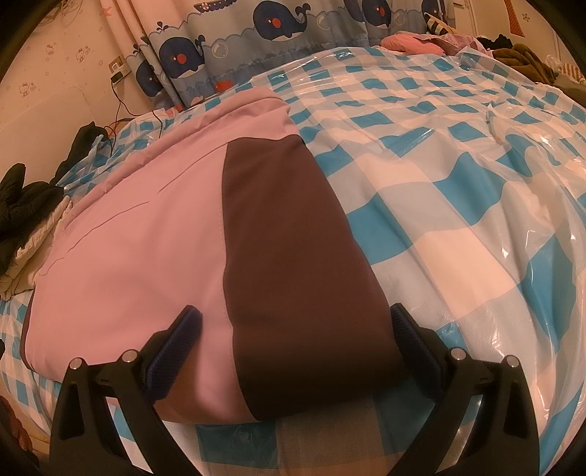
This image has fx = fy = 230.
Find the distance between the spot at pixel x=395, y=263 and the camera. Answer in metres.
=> About 0.135 m.
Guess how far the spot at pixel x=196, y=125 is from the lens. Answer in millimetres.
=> About 228 mm.
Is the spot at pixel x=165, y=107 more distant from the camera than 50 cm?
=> Yes.
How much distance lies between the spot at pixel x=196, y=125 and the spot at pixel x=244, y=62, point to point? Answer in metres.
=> About 0.845 m.
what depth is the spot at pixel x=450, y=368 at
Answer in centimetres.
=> About 5.7 cm.
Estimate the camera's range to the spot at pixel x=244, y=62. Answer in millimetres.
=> About 737 mm.
